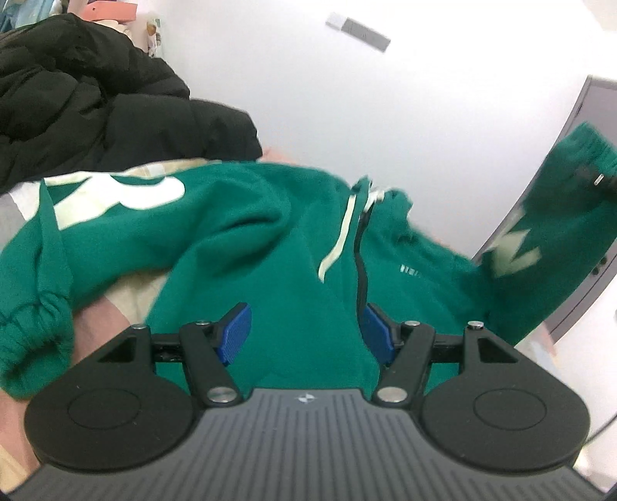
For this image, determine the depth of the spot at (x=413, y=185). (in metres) 1.68 m
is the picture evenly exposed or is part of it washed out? part of it is washed out, with the background toward the upper middle and right looking very bright.
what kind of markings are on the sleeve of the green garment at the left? white or cream stripes
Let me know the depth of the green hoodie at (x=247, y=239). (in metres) 0.34 m
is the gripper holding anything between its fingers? nothing that can be seen clearly
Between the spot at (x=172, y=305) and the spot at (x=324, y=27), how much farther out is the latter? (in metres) 1.03 m
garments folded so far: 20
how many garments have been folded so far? 20 garments have been folded so far.
